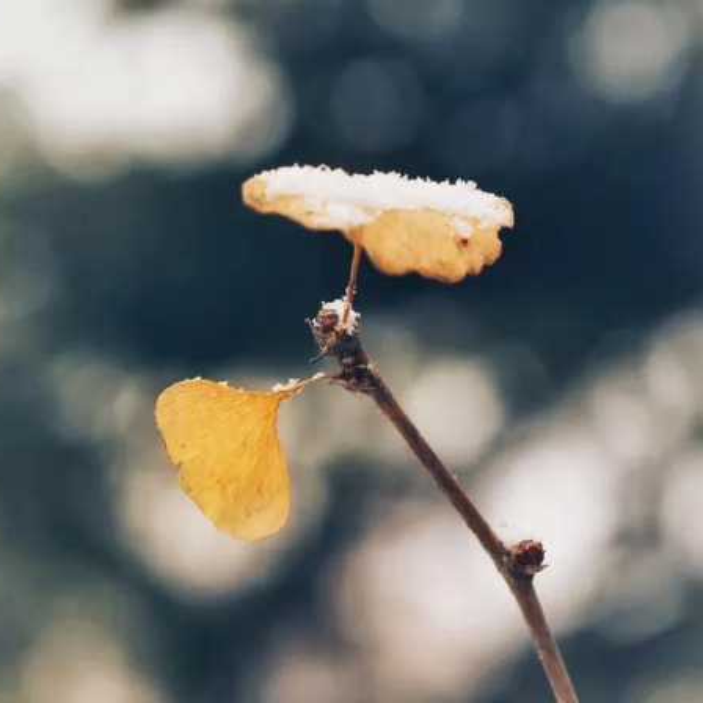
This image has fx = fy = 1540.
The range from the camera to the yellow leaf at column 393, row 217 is 0.280 m.
